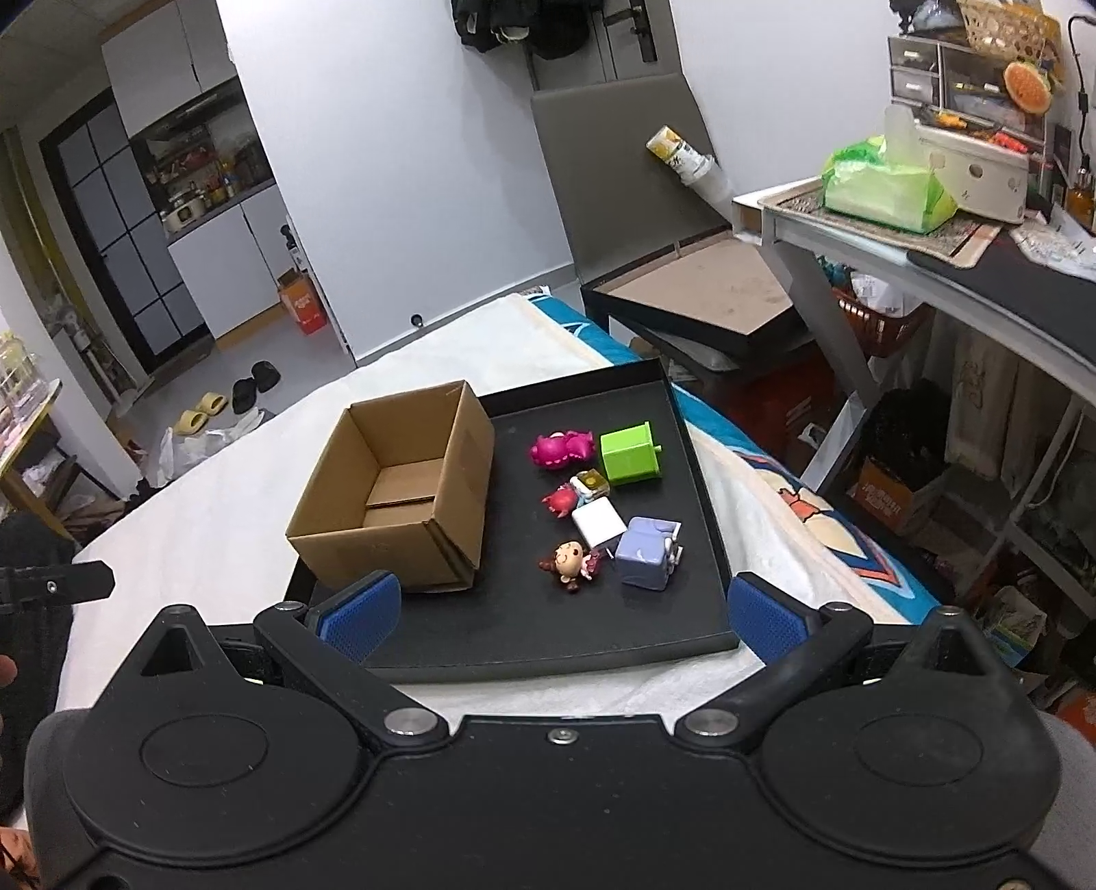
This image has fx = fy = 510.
Input: Teleop here, how wide is the green cube so I can set the jaws (centimetres)?
Output: 5.5
Input: Give an estimate of the distance between the cardboard box at (x=394, y=496) and the magenta animal toy at (x=557, y=449). (in centimetres)
Output: 19.3
Input: what's the real distance the black tray at (x=515, y=626) to the green cube at (x=629, y=452)
(in centimetres)
Output: 18.7
